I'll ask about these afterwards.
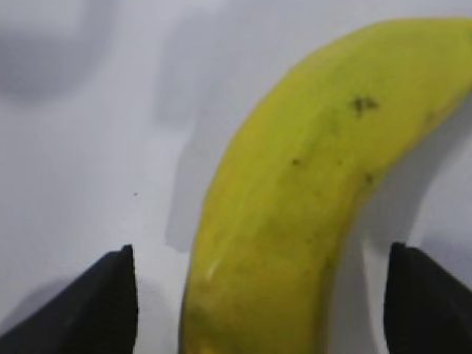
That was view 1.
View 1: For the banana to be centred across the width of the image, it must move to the left.
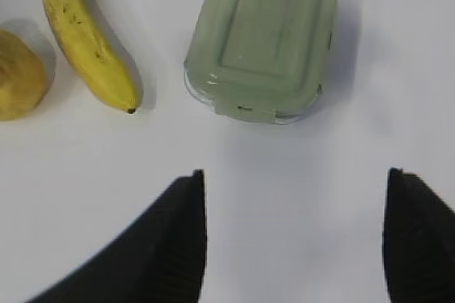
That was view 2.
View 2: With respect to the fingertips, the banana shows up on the left side of the frame.
